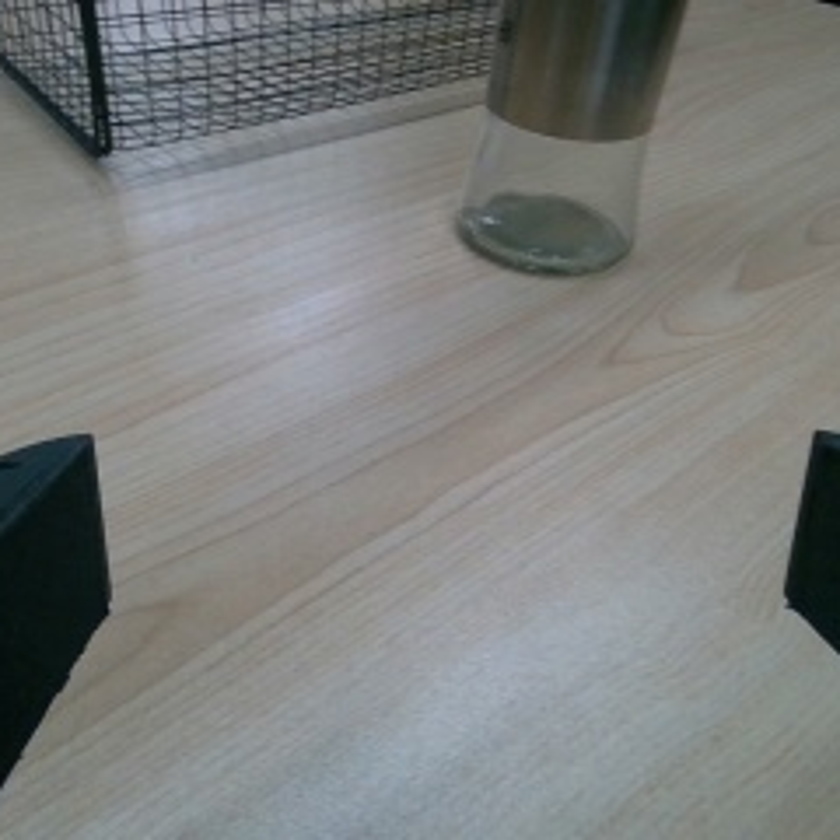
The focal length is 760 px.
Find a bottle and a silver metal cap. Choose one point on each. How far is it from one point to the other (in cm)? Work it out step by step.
Bottle: pixel (547, 218), depth ≈ 24.9 cm
Silver metal cap: pixel (582, 57), depth ≈ 21.6 cm
Difference in the image plane ≈ 3.8 cm
Depth difference = 24.9 - 21.6 = 3.3 cm
Straight-line distance = sqrt(difference in the image plane^2 + depth difference^2) = sqrt(3.8^2 + 3.3^2) = 5.0 cm
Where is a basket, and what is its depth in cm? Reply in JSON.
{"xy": [148, 71], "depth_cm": 37.7}
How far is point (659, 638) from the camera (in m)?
0.156
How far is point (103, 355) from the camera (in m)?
0.213
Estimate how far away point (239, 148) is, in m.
0.322
